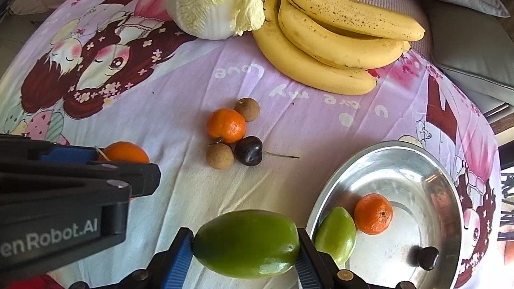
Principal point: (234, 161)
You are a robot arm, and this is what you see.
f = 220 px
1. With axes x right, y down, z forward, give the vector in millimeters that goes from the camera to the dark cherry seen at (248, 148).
(8, -22, 201)
